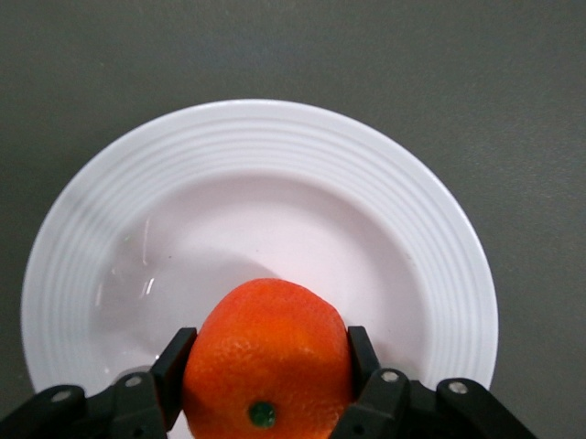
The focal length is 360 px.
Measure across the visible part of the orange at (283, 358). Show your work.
Real size ≈ 5.9 cm
Edge pixels: (189, 358), (350, 358)
Size in pixels = 350 − 189 = 161 px
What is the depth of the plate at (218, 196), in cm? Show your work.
Real size ≈ 19.8 cm
Edge pixels: (32, 249), (478, 241)
Size in pixels = √((478 − 32)² + (249 − 241)²) = 446 px
Depth = focal length × real size / size in pixels = 360 × 19.8 / 446 = 16.0 cm
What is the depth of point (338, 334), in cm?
13.7
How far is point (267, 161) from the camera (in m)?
0.156
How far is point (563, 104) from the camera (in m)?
0.175
